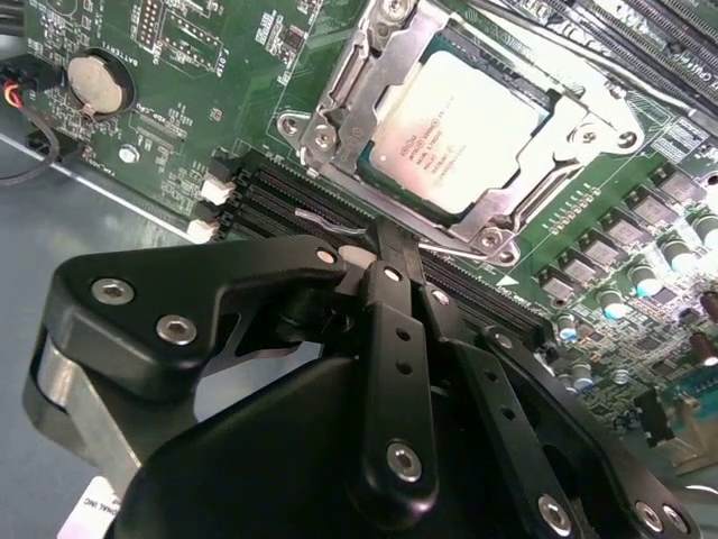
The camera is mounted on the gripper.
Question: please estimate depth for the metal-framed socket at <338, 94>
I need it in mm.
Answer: around 142 mm

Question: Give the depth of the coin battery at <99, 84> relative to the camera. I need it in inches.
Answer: around 6.1 in

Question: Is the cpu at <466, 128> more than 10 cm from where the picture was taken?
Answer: yes

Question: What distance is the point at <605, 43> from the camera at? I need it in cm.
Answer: around 12.4 cm

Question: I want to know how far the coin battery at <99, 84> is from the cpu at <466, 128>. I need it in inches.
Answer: around 5.1 in

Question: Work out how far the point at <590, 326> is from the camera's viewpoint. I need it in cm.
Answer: around 18.5 cm

